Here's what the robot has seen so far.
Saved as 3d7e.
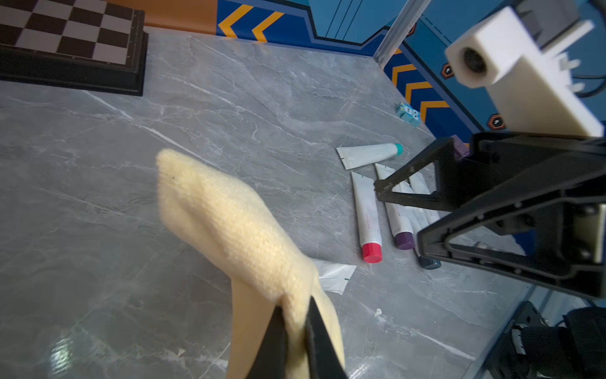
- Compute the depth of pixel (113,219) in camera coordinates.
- 9.2 inches
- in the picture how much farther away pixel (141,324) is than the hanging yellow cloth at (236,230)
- 4.5 inches
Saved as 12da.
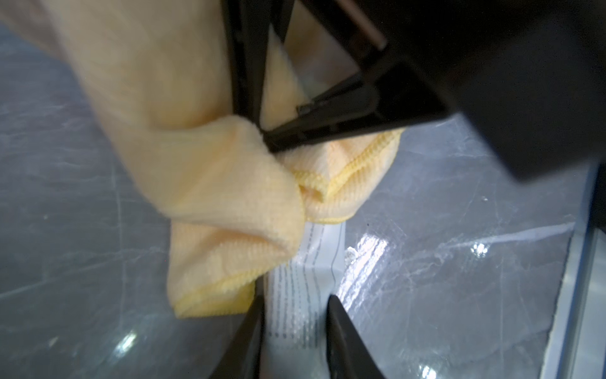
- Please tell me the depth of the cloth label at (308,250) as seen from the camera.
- 3.5 inches
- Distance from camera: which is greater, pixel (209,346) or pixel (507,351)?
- Pixel (507,351)
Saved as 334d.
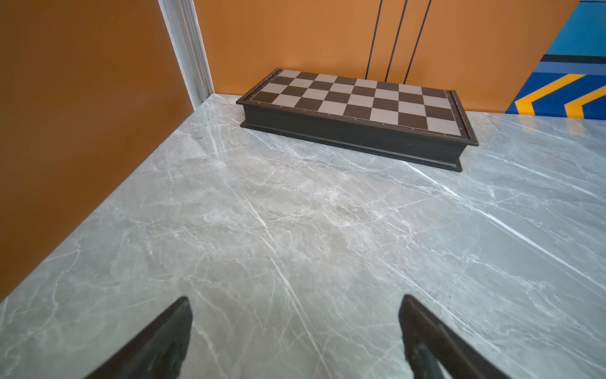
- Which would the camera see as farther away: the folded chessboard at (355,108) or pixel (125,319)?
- The folded chessboard at (355,108)
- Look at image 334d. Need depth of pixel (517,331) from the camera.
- 6.1 inches
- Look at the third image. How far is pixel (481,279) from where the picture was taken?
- 7.1 inches
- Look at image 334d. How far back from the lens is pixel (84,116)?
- 8.9 inches
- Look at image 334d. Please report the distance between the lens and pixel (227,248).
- 7.6 inches
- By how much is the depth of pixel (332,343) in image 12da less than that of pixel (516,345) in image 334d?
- 3.2 inches
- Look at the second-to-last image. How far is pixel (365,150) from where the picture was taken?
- 3.5 inches
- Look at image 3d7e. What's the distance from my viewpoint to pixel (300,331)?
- 3.0 inches
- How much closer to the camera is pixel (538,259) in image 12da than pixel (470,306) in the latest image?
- 0.9 inches
